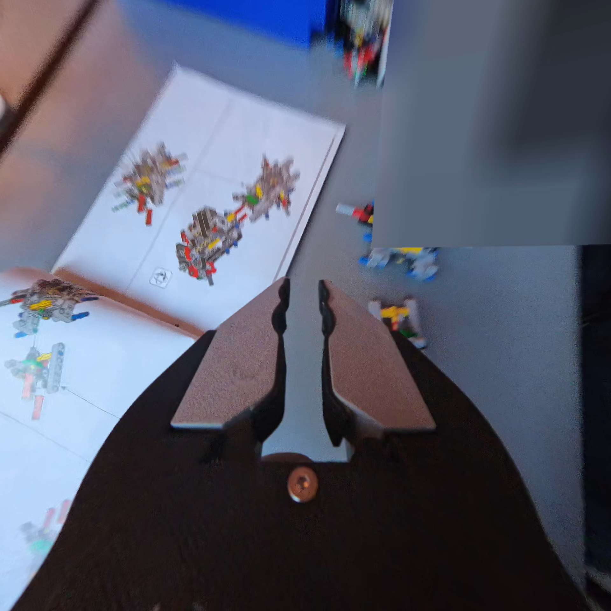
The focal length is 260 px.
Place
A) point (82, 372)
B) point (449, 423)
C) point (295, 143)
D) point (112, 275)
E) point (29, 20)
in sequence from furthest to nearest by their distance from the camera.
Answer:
point (29, 20)
point (295, 143)
point (112, 275)
point (82, 372)
point (449, 423)

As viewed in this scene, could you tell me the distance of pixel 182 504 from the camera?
47 mm

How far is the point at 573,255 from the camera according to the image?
257 millimetres

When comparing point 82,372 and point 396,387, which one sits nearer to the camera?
point 396,387

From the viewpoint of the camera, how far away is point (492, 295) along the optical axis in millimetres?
243

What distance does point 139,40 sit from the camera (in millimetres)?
294

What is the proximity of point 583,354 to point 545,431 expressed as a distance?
4.26 inches

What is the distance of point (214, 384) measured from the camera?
0.07 m

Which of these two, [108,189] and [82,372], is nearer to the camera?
[82,372]

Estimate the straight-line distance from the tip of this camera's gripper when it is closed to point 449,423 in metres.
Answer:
0.10

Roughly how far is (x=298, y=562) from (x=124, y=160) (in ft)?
1.10

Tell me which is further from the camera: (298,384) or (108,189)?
(108,189)

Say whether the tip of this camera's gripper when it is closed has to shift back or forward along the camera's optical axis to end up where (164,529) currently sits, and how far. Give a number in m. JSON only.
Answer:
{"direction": "back", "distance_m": 0.108}

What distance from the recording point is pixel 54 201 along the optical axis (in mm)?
243

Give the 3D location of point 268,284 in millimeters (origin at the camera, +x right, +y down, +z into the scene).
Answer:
(-34, -19, 234)

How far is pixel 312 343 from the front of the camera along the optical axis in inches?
8.86

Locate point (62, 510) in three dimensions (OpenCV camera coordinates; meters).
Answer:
(-0.172, 0.145, 0.181)

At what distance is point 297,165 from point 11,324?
0.893 feet

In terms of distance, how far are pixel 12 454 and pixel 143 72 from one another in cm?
38.0

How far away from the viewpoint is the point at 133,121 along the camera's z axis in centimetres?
26.7

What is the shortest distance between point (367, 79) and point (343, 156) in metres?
0.11

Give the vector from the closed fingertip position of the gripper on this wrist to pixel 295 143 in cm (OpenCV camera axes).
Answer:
(-1.0, -15.6, 11.8)

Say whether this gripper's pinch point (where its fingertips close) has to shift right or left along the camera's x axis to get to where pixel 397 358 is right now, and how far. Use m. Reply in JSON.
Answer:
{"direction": "right", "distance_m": 0.030}

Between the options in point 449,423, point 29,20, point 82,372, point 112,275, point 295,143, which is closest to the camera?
point 449,423

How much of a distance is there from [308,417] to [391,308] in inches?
4.61

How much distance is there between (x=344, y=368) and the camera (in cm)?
7.9

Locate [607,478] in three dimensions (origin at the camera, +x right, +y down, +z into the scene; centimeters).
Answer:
(27.7, 15.9, 23.5)
